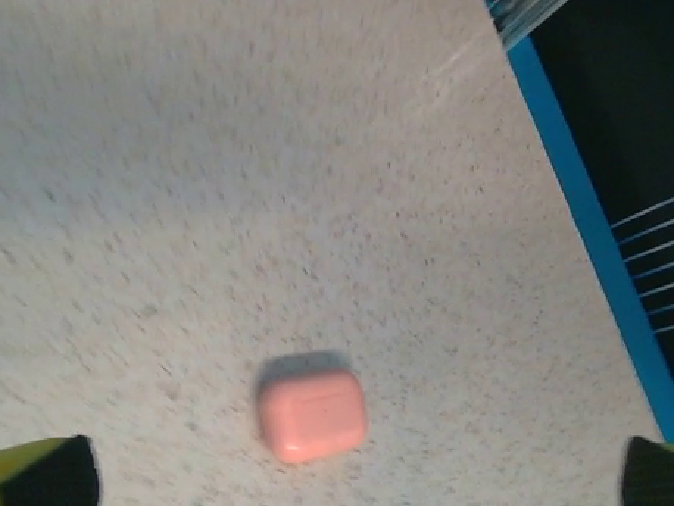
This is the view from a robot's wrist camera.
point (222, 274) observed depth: 320 mm
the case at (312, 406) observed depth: 295 mm
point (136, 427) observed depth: 268 mm
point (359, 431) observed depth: 305 mm
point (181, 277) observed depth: 307 mm
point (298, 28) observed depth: 425 mm
